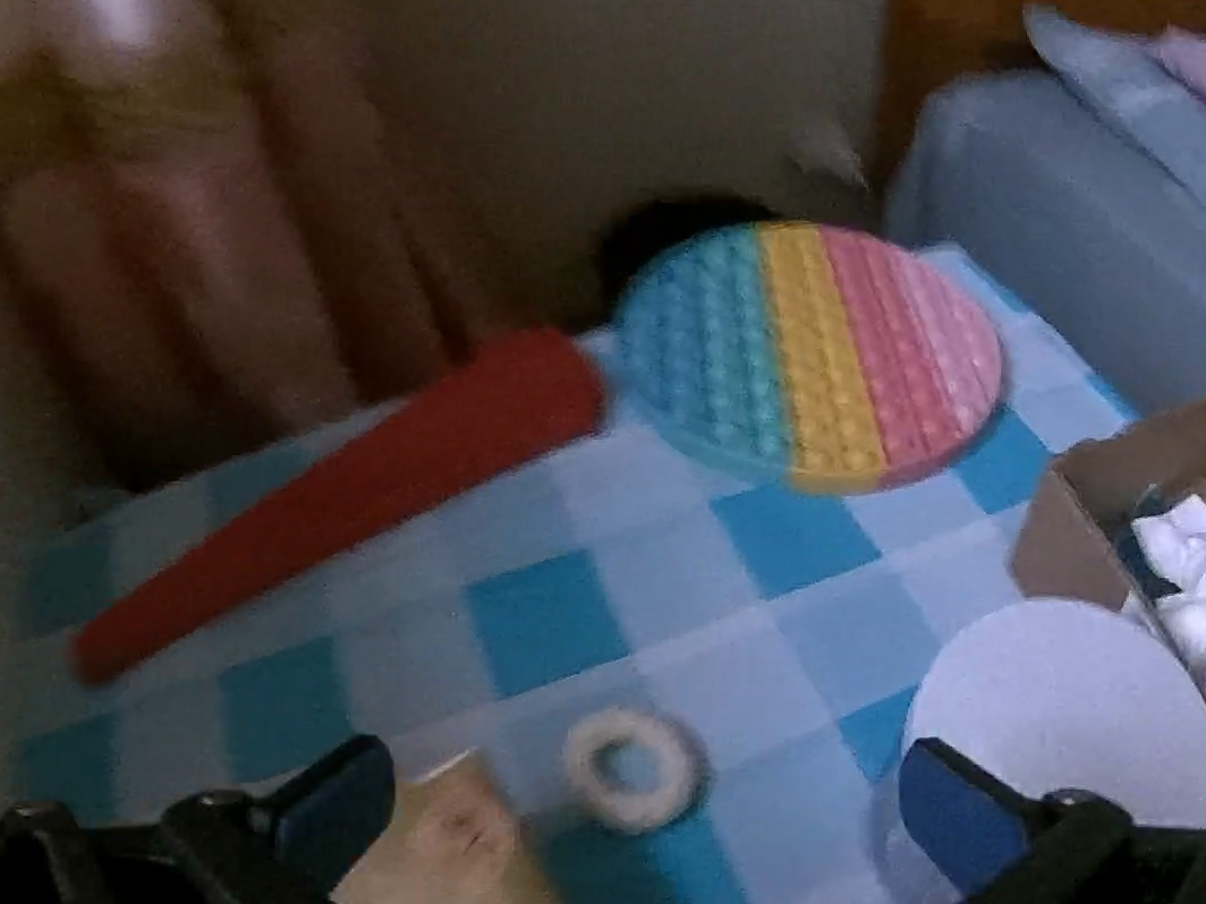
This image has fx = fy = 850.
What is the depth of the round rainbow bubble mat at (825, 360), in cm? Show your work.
Physical span ~ 19.1 cm
Edges: (618, 313), (997, 399)
Span in pixels = sqrt((997 - 618)**2 + (399 - 313)**2) = 389 px
Distance = focal length * physical span / span in pixels = 850 * 19.1 / 389 = 41.7 cm
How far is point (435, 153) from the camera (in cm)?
93.8
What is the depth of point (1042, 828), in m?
0.090
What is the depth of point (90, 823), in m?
0.274
